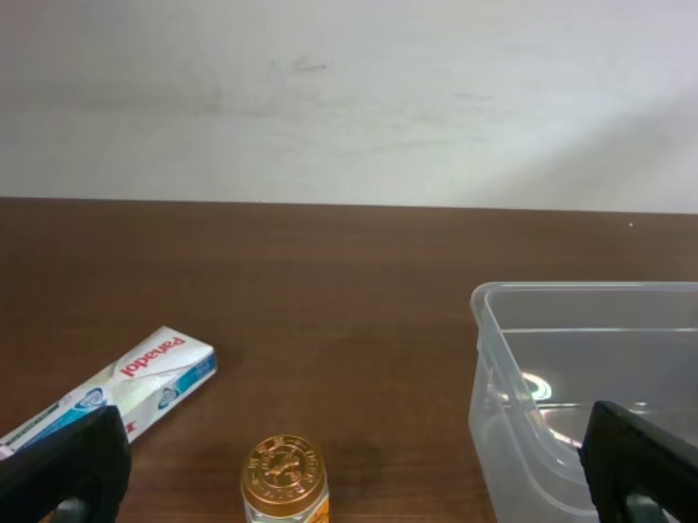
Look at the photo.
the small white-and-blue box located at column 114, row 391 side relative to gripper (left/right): left
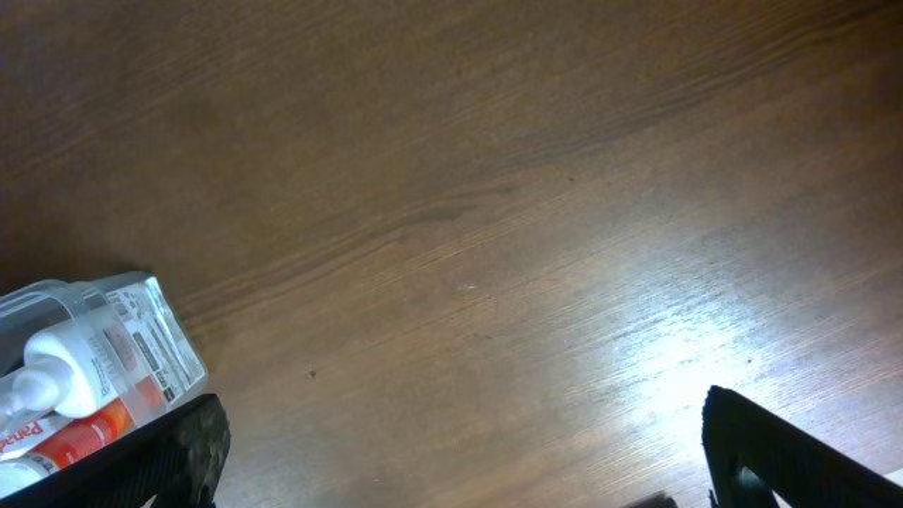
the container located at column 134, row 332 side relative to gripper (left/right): left
